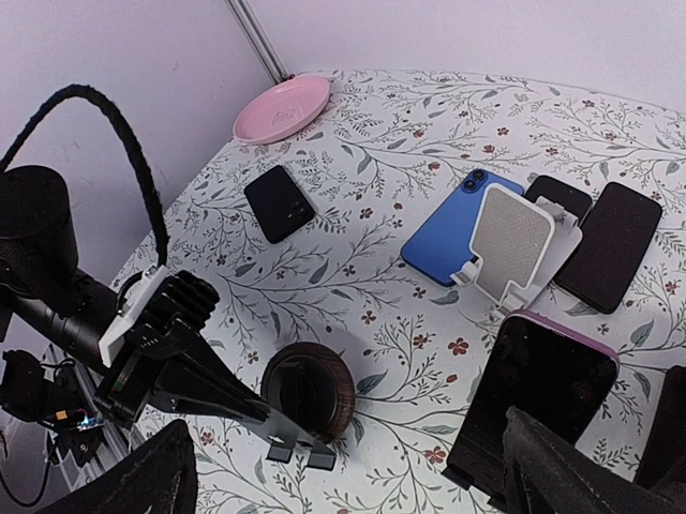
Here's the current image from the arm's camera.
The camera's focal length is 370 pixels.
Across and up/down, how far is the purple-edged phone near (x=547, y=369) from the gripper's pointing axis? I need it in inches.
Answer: right 4.2in; down 1.5in
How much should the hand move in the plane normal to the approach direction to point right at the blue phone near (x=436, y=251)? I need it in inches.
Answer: right 3.6in; down 2.4in
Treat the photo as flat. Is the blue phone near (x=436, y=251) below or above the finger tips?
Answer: above
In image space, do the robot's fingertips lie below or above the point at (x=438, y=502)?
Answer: above
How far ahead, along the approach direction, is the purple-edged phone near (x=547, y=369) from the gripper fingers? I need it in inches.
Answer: 2.4in
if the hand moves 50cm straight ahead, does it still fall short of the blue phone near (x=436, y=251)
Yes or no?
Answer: no
